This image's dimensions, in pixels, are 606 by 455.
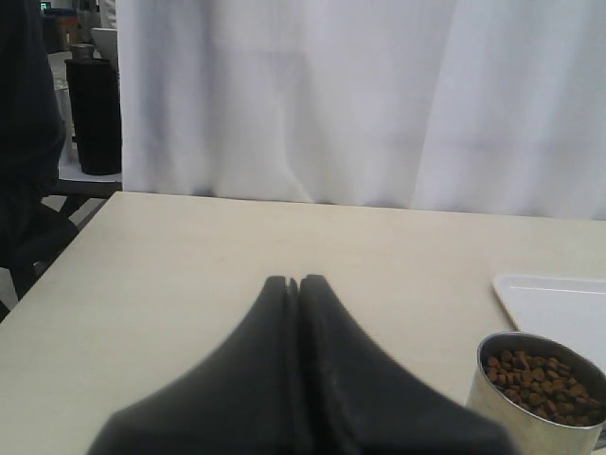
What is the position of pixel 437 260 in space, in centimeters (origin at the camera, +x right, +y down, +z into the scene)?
(16.6, 6.5, 56.7)

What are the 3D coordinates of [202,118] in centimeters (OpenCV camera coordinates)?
(-13.4, -11.9, 63.5)

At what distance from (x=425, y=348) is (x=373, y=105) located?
1.095 ft

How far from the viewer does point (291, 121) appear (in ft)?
2.088

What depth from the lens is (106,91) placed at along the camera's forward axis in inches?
31.92

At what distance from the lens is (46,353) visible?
1.276ft

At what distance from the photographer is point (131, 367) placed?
38.0cm

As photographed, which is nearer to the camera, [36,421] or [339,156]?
[36,421]

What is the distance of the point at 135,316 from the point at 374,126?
15.29 inches

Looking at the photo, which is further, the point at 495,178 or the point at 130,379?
the point at 495,178

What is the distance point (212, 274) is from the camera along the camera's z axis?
507 mm

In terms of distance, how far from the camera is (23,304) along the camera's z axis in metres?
0.443

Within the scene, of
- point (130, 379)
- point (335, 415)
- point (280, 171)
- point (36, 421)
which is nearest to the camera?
point (335, 415)

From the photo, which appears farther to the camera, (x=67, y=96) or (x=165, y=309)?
(x=67, y=96)

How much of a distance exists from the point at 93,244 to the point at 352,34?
1.329ft

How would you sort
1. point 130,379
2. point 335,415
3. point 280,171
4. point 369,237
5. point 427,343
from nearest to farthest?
1. point 335,415
2. point 130,379
3. point 427,343
4. point 369,237
5. point 280,171

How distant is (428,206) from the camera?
0.695 meters

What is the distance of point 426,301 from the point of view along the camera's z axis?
487 millimetres

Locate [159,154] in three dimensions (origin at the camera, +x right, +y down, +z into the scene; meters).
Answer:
(-0.199, -0.074, 0.659)

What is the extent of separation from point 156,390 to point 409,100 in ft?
1.522

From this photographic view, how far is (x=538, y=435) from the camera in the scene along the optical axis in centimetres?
27.5

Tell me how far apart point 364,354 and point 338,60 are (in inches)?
22.26

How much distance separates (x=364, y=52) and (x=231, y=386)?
58.3 centimetres
